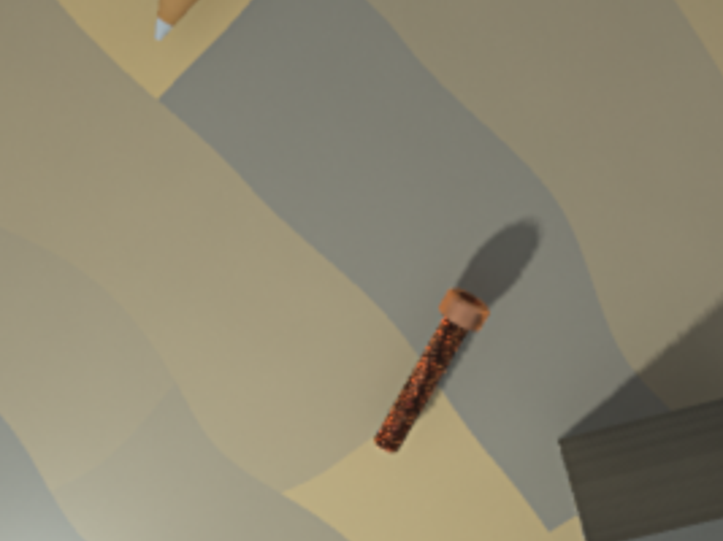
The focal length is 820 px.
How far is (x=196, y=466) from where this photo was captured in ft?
0.582

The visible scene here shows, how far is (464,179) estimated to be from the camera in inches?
6.12

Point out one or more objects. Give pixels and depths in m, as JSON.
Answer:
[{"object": "bolt", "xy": [429, 369], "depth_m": 0.159}]

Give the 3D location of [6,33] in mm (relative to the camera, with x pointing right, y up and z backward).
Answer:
(-61, 40, -157)

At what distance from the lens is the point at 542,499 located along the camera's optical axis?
172mm

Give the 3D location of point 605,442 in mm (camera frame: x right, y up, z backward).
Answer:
(50, -35, -160)

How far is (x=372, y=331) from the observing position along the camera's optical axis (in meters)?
0.165

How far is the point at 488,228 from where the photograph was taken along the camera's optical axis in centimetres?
15.7

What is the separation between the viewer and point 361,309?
0.164m

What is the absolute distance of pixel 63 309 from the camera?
0.170m

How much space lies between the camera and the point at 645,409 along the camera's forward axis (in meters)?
0.164
